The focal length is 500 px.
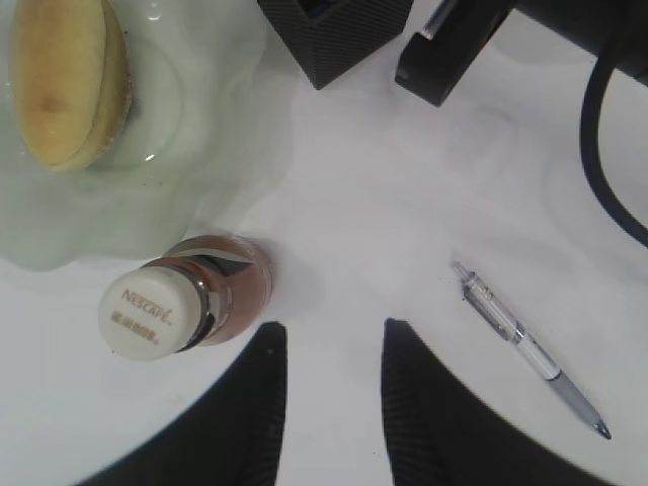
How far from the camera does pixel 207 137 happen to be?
330 millimetres

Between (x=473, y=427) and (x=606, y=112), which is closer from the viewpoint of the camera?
(x=473, y=427)

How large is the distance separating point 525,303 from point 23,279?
0.333 m

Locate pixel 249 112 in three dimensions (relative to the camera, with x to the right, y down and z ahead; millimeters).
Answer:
(-45, -68, 299)

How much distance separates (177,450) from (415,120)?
0.297m

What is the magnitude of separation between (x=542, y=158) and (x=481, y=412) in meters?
0.292

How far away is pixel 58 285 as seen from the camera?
0.332m

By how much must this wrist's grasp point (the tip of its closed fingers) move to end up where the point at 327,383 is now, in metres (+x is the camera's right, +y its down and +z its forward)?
(0.000, 0.072, 0.210)

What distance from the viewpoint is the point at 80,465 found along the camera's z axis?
329mm

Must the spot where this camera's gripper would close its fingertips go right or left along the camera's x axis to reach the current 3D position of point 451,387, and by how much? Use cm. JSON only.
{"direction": "right", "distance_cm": 2.0}

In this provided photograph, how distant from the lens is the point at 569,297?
33.2 centimetres

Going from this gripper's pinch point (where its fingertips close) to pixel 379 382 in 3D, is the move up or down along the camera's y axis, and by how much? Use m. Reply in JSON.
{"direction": "down", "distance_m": 0.071}

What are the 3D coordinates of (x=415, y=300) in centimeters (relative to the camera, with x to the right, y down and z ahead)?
(6.1, 4.9, 33.2)

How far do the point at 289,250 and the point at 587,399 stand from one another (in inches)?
8.64

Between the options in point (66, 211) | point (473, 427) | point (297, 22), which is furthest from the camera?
point (66, 211)

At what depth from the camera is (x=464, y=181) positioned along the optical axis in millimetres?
334

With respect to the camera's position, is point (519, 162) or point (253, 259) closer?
point (253, 259)

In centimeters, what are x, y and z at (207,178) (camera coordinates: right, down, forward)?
(-7.1, -2.9, 30.3)

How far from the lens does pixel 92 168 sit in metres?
0.330

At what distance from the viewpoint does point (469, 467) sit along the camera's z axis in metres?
0.064

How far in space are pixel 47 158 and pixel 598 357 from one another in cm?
36.0

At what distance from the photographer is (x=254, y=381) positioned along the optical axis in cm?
8.9

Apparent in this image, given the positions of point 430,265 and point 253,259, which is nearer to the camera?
point 253,259

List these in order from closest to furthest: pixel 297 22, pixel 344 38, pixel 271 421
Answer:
pixel 271 421, pixel 297 22, pixel 344 38

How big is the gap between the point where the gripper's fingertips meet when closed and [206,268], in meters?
0.102

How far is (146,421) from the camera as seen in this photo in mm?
330

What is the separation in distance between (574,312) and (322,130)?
0.206 metres
